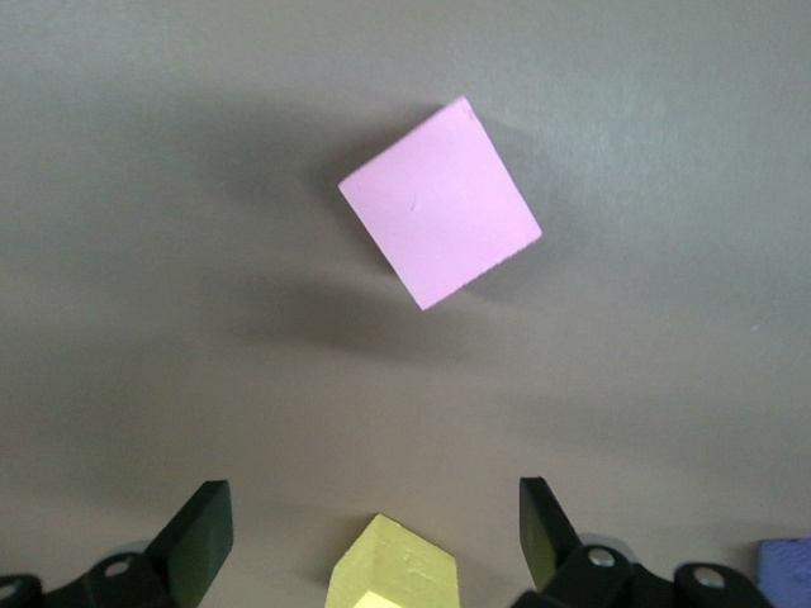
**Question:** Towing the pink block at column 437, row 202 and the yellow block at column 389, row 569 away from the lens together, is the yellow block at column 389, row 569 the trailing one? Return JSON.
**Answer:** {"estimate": "no"}

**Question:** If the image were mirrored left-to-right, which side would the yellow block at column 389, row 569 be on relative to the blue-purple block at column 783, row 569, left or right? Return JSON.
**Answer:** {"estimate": "right"}

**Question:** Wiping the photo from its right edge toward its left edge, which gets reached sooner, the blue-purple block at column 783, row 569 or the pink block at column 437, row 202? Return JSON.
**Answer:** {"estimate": "the blue-purple block"}

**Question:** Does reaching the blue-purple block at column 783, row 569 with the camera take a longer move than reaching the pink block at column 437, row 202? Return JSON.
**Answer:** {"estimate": "yes"}

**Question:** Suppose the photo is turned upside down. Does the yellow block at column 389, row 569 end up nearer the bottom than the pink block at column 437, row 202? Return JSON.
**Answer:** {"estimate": "no"}

